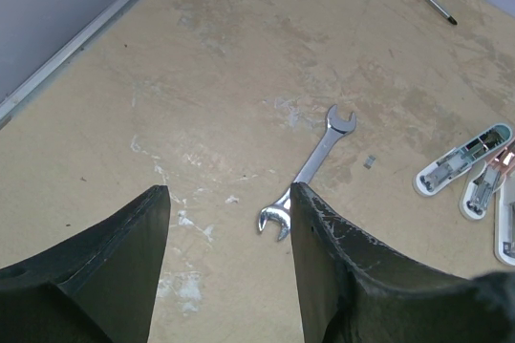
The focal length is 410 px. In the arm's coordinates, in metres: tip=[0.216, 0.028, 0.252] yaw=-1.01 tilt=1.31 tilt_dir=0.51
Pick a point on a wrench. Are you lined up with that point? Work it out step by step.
Wrench: pixel (274, 213)
Going straight down, the gripper lands at: (189, 274)
Gap right in the picture ~ 0.078 m
Gap up in the picture ~ 0.058 m
Picture right, in the arm's axes = (cos(yaw), sin(yaw)) = (cos(-1.01), sin(-1.01)) = (0.532, -0.847)
Picture up, in the arm's axes = (-sin(yaw), cos(yaw)) = (0.847, 0.532)
Move = gap right * picture right + gap up * picture up = 0.078 * (0.532, -0.847) + 0.058 * (0.847, 0.532) = (0.091, -0.035) m
Target = tip + move = (0.216, 0.028) + (0.091, -0.035) = (0.307, -0.007) m
Distance to move = sqrt(0.091**2 + (-0.035)**2) = 0.097 m
Lined up (within 0.02 m)? 0.097 >= 0.02, so no
